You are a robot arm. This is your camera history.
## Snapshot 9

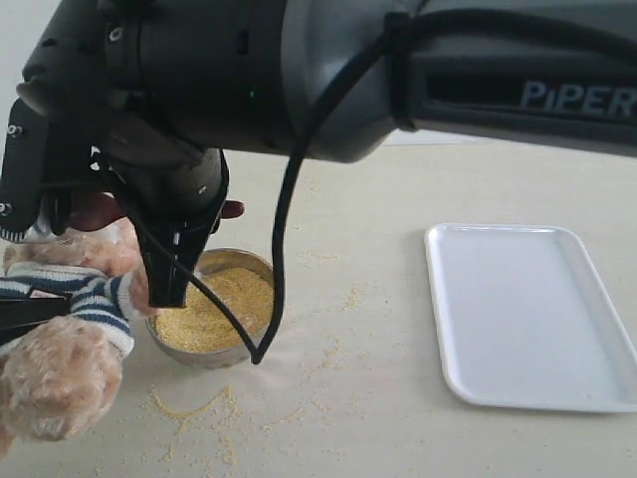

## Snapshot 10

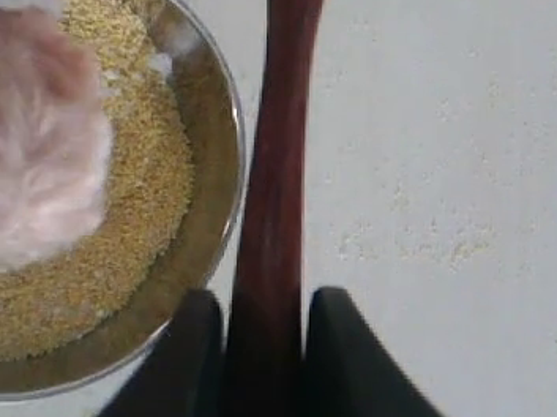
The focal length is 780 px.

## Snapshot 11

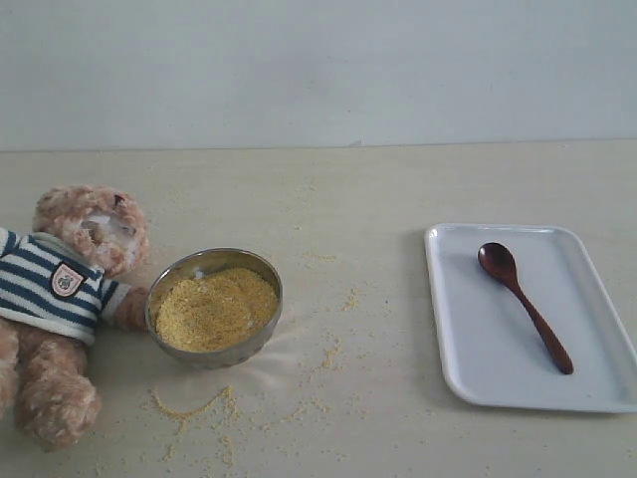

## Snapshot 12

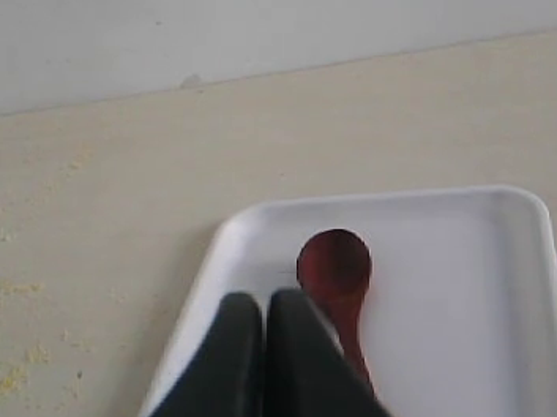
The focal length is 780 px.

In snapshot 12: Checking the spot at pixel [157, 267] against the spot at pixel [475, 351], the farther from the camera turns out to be the spot at pixel [157, 267].
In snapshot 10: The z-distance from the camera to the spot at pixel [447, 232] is 45.1 cm.
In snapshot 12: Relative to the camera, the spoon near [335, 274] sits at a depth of 43.1 cm.
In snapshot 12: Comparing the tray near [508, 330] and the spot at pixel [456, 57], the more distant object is the spot at pixel [456, 57].
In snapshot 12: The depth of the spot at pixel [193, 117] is 65.2 cm.
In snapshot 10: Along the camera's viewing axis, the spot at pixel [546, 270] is 52.0 cm out.
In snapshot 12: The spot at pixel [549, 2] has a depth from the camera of 61.5 cm.
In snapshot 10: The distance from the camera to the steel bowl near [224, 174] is 27.8 cm.
